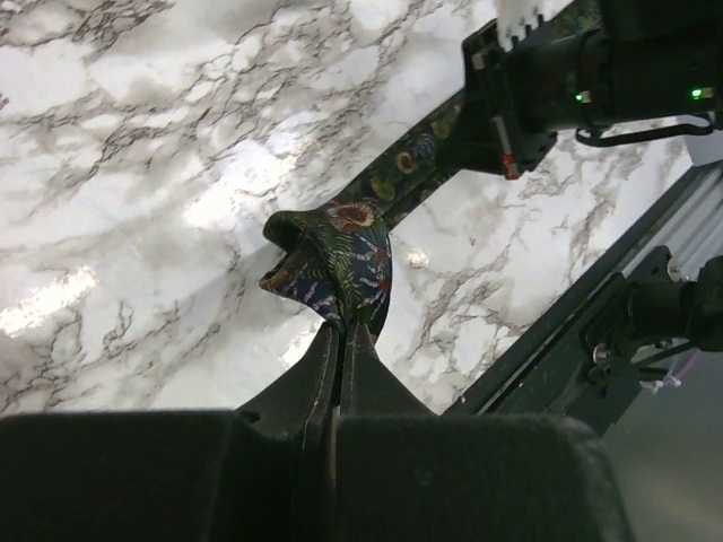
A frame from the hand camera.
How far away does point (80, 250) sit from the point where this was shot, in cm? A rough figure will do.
27 centimeters
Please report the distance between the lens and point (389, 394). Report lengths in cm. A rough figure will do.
9 centimeters
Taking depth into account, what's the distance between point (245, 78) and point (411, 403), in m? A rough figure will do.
0.31 meters
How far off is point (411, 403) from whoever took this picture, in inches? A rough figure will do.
3 inches
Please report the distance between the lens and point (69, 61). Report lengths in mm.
272 millimeters
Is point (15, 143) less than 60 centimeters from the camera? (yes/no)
yes
